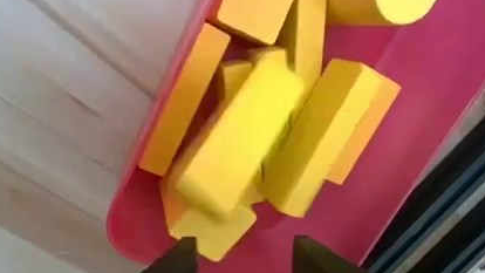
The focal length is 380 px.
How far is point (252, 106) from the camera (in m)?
0.164
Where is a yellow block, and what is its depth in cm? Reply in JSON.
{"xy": [198, 68], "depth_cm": 17.8}
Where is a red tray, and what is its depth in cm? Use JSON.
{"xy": [441, 54], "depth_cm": 19.2}
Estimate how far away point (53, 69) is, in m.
0.190
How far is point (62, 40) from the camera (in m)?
0.185
